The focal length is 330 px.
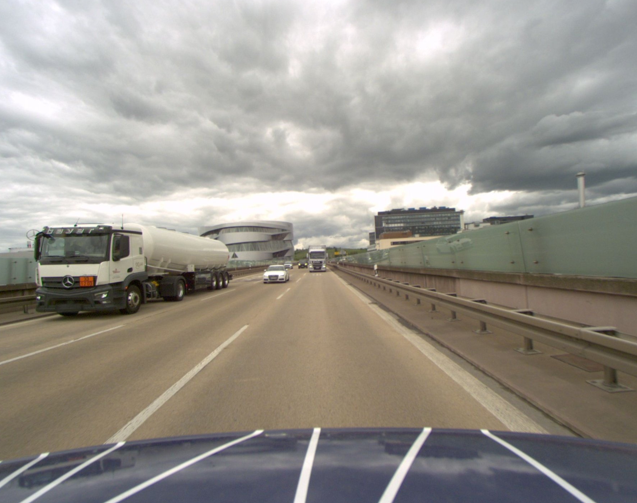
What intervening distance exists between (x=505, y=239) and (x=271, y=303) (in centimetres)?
907

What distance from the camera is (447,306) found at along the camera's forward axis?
6688 millimetres

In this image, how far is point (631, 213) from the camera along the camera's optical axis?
4.01 meters

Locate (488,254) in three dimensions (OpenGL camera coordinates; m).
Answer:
(3.89, -0.09, -7.49)

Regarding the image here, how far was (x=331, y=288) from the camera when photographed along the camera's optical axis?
18.8m

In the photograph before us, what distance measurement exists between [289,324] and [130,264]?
20.2 feet

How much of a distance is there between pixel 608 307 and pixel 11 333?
13.2 metres

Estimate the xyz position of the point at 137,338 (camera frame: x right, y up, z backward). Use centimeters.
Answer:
(-436, -209, -774)

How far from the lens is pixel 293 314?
34.5ft

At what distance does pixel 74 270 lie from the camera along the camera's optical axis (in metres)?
9.75

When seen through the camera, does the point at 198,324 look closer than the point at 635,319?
No

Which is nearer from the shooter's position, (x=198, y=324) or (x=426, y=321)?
(x=426, y=321)

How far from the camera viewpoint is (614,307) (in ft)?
14.0

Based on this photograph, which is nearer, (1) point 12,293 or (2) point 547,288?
(2) point 547,288

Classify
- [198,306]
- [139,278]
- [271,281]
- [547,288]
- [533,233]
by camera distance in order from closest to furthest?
[547,288] → [533,233] → [139,278] → [198,306] → [271,281]

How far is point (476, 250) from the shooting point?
26.2ft

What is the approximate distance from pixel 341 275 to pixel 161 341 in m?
26.5

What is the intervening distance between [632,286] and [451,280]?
17.6ft

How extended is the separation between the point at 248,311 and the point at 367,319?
4.62m

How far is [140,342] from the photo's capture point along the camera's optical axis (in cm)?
722

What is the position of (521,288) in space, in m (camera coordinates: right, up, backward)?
(3.83, -0.71, -6.17)

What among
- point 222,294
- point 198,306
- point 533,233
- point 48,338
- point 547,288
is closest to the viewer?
point 547,288

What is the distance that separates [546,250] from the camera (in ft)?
18.7
